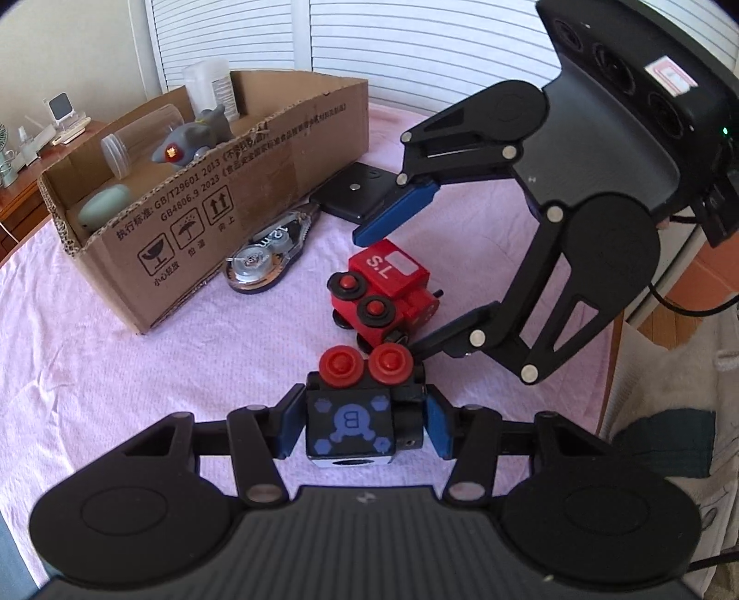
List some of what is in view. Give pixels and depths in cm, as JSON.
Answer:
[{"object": "red toy train engine", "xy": [386, 289], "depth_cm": 17.0}, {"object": "correction tape dispenser", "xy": [270, 256], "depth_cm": 20.8}, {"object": "black toy train car", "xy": [351, 423], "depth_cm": 12.7}, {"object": "open cardboard box", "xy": [194, 222], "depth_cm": 17.8}]

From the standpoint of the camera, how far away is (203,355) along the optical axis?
7.05 inches

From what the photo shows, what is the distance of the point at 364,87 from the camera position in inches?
9.41

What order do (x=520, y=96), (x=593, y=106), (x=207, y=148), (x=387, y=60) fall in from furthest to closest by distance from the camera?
(x=387, y=60) → (x=207, y=148) → (x=520, y=96) → (x=593, y=106)

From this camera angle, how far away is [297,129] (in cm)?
20.8

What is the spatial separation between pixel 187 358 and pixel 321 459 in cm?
10.6

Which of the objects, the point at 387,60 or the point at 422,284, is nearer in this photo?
the point at 422,284

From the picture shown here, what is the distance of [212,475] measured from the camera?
138 mm

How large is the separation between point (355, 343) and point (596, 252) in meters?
0.128

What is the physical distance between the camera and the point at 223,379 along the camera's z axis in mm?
171

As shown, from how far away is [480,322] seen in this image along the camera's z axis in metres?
0.140

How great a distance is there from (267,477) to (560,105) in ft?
0.594

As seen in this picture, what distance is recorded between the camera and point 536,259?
0.127 meters

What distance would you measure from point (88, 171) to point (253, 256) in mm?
266

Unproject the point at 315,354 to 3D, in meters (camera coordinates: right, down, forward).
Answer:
(-0.027, 0.024, 0.181)

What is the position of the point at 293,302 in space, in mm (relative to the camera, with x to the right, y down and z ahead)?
(-43, -5, 202)

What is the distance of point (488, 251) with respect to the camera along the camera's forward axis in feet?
0.749

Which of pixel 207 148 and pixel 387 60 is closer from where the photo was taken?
pixel 207 148
